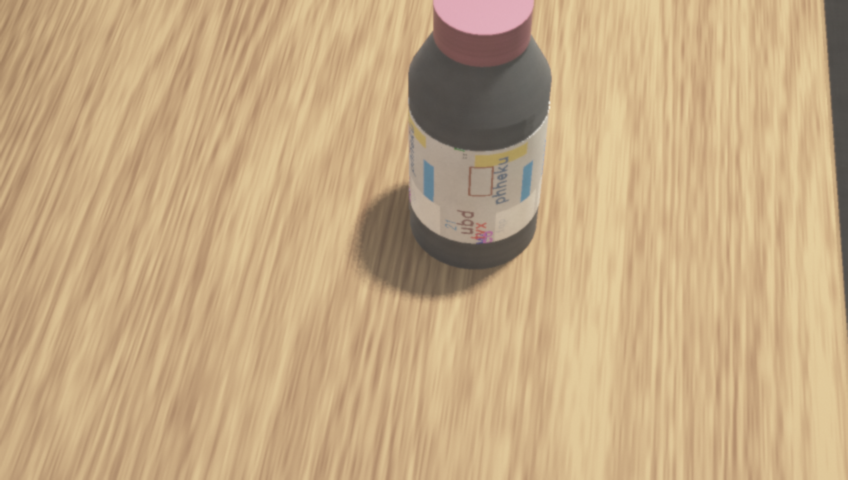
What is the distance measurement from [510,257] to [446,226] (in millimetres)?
30

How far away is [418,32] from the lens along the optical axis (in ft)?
1.76

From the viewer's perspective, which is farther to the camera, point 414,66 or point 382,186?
point 382,186

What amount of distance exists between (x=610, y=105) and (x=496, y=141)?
114mm

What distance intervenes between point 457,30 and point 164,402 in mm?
153

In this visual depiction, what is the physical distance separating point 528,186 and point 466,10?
0.07 metres

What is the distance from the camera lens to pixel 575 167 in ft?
1.62

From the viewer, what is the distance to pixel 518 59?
401 mm

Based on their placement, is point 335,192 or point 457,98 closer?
point 457,98

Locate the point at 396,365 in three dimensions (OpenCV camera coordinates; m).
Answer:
(-0.009, 0.041, 0.439)

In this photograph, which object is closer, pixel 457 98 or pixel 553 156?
pixel 457 98

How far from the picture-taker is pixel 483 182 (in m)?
0.43

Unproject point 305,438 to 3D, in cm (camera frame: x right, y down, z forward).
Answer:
(-3.8, 6.3, 42.2)

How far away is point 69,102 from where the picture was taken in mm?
513

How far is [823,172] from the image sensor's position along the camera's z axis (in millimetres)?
491

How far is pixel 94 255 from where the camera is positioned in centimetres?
46.7

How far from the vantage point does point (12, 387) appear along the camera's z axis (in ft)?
1.42
